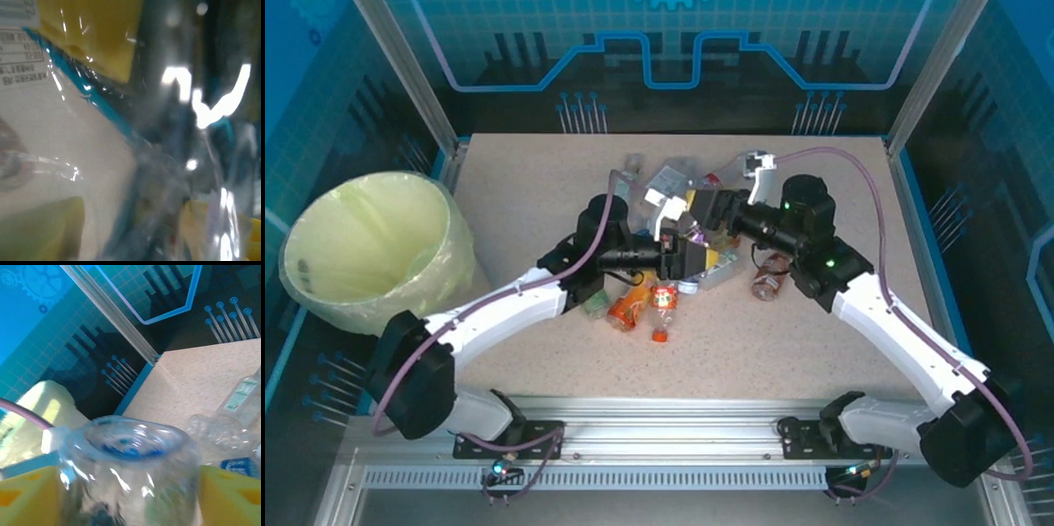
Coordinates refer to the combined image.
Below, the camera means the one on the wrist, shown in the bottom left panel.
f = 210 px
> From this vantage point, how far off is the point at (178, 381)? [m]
It's roughly 0.681m from the lens.
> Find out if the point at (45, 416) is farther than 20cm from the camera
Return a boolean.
true
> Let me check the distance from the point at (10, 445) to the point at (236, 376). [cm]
Close to 53.5cm.
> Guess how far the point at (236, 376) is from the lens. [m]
Close to 0.536m.
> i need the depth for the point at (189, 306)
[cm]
I'd say 61.1cm.
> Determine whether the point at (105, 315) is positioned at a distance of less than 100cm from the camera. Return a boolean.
true
